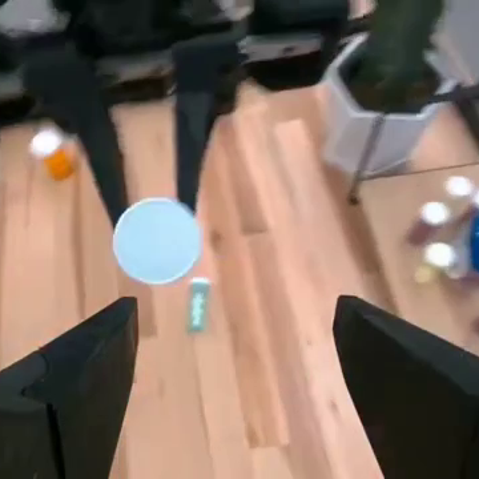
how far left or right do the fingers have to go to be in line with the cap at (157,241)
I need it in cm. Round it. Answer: About 2 cm left.
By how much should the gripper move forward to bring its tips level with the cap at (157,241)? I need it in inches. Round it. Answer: 1 in or so.
